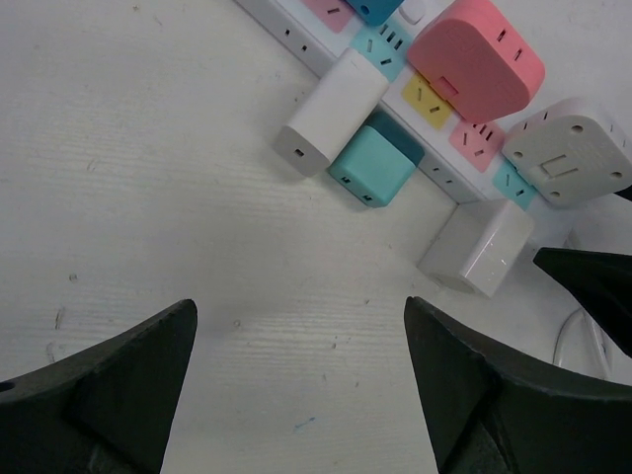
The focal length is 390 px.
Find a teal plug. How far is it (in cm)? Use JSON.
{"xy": [371, 168], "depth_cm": 22.8}
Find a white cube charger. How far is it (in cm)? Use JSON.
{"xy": [484, 237], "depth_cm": 22.1}
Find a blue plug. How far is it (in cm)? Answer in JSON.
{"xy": [373, 19], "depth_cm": 21.6}
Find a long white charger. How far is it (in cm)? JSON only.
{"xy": [571, 150], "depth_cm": 22.1}
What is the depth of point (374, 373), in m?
0.261
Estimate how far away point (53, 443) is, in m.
0.068
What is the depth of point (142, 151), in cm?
21.6
